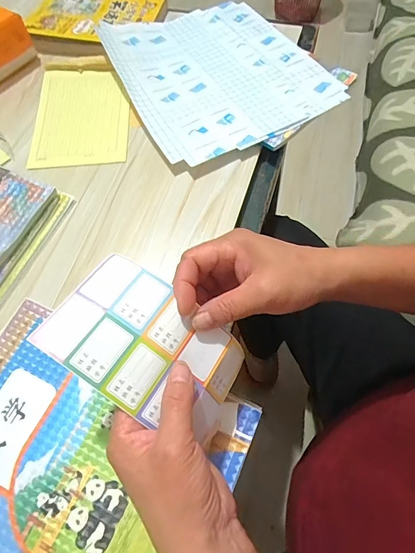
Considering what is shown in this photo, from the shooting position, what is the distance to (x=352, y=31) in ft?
4.979

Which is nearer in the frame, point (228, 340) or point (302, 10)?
point (228, 340)

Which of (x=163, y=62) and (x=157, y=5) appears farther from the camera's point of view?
(x=157, y=5)

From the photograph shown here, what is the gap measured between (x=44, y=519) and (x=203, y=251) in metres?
0.246

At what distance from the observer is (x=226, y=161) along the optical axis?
0.443m

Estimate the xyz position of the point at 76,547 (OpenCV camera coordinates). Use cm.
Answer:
(-10.0, 20.7, 27.4)

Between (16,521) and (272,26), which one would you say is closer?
(16,521)

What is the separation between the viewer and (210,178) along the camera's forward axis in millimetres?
440

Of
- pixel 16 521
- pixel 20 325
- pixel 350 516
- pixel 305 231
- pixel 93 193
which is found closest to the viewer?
pixel 350 516

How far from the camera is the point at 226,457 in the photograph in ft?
0.976

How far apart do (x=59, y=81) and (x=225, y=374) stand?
504 mm

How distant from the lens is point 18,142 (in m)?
0.486

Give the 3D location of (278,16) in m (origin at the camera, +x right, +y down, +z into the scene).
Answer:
(0.318, -1.168, 1.606)

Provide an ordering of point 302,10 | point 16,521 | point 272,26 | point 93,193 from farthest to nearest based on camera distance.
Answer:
point 302,10
point 272,26
point 93,193
point 16,521

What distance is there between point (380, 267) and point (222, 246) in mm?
122

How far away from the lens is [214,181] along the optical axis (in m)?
0.439

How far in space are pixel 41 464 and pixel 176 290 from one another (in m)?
0.195

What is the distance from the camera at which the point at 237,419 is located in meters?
0.310

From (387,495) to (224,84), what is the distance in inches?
19.75

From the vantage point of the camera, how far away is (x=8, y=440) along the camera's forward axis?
0.311 metres

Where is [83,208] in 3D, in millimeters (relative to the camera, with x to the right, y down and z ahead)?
(-153, -84, 441)

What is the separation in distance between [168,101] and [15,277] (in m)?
0.302

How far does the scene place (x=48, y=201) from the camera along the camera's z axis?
423mm
